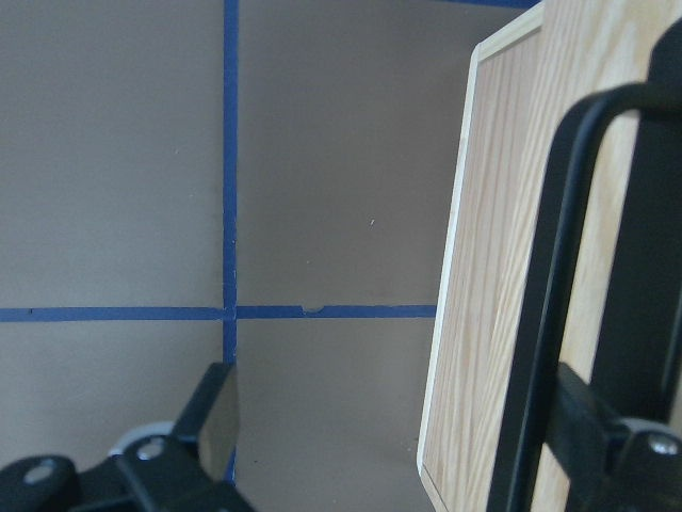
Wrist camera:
Which is the closer of the two, pixel [207, 250] or pixel [655, 176]?
(a) pixel [207, 250] (b) pixel [655, 176]
Answer:
b
How much is the distance from pixel [289, 402] to the bar @ [544, 320]?
(a) 8 cm (b) 15 cm (c) 4 cm (d) 30 cm
Answer:
d
How much distance separates the camera from pixel [509, 412]?
(a) 14 cm (b) 30 cm
Answer:
a
Can you tell me which is farther away, the bar @ [544, 320] or pixel [309, 305]?
(a) the bar @ [544, 320] (b) pixel [309, 305]
Answer:
b
Is pixel [647, 308] at a shallower depth than pixel [289, 402]?
(a) Yes (b) No
Answer:
a
Straight-line distance, pixel [559, 104] to pixel [207, 250]?
(a) 48 cm (b) 25 cm (c) 91 cm
Answer:
b
How far is pixel [559, 104] from where the picture was taken?
(a) 50 cm (b) 25 cm (c) 103 cm
Answer:
b
